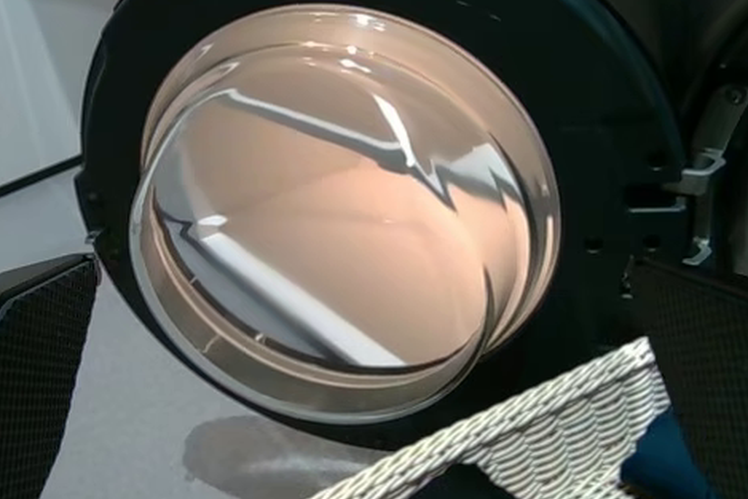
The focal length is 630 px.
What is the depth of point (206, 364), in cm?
45.5
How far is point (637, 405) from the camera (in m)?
0.38
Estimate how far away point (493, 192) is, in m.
0.36
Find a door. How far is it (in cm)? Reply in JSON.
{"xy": [345, 209], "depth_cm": 38.5}
